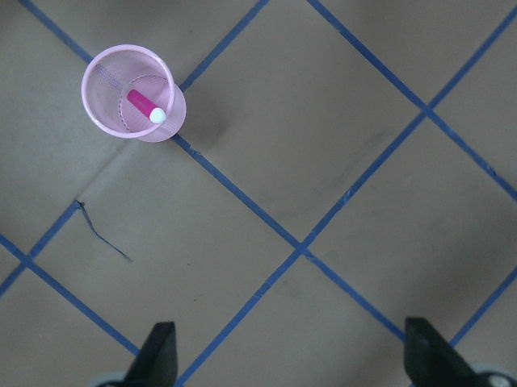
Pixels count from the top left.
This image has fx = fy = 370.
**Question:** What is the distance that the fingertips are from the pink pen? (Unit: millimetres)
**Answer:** Roughly 257 millimetres

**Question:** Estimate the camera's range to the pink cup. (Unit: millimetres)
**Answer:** Roughly 399 millimetres

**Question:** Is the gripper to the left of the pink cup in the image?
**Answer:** Nope

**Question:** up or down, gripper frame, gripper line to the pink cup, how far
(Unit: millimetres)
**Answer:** 169 millimetres up

